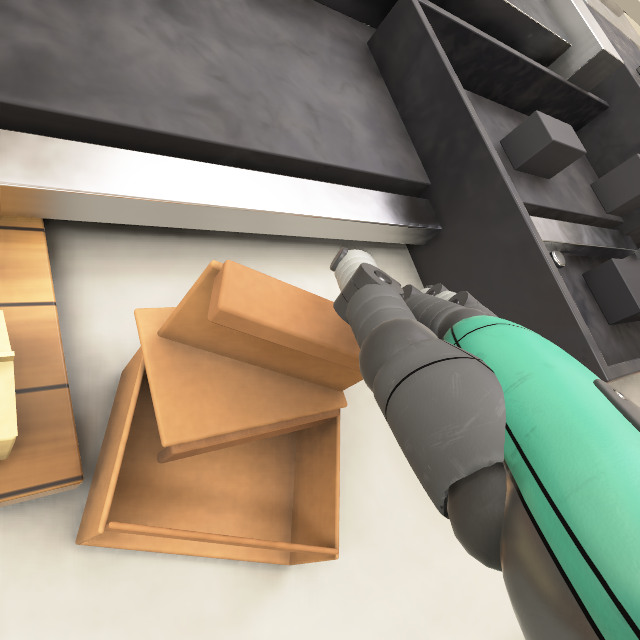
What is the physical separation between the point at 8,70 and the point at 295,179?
0.203 metres

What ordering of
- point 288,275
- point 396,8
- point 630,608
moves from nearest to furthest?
point 630,608 < point 288,275 < point 396,8

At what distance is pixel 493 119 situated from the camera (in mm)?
699

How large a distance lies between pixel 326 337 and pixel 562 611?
15.9 centimetres

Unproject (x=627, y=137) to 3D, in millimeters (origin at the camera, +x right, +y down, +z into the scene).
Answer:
(527, -313, 832)

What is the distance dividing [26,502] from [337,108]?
408 millimetres

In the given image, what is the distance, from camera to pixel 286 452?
34.0 cm

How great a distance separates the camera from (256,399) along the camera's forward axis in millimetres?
279

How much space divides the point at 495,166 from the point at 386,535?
1.105ft

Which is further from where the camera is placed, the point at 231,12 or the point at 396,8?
the point at 396,8

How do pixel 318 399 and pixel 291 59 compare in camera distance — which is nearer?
pixel 318 399

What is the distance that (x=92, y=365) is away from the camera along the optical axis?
0.296 metres

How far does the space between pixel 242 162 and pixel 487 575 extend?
0.390 meters

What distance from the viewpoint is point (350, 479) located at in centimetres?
36.5

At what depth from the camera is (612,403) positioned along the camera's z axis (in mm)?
96

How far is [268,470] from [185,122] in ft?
0.820

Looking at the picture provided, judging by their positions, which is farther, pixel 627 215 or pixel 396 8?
pixel 627 215

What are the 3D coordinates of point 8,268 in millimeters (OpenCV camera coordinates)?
(-175, -29, 273)

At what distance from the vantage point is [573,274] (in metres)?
0.752

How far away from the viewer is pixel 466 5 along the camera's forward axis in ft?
2.008

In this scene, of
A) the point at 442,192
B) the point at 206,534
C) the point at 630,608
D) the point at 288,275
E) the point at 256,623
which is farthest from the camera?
the point at 442,192

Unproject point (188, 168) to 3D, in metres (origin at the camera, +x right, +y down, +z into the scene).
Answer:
(-0.093, -0.107, 0.341)

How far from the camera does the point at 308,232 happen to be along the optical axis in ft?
1.368
